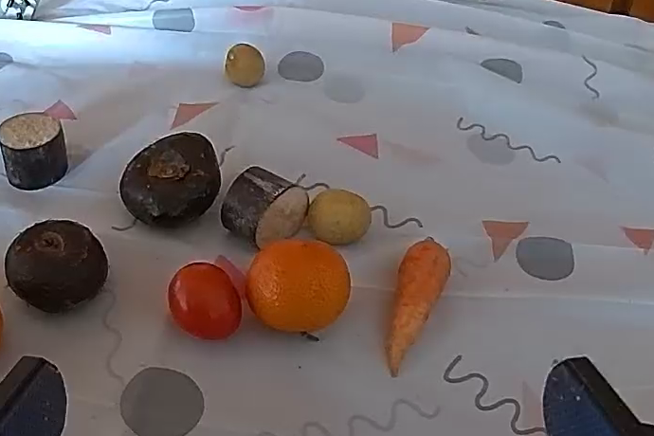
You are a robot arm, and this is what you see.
<question>To get to the red tomato at pixel (202, 294), must the carrot move right or left in the picture?</question>
<answer>left</answer>
<question>Is the red tomato at pixel (202, 294) thinner than 6.1 cm in width?</question>
<answer>yep</answer>
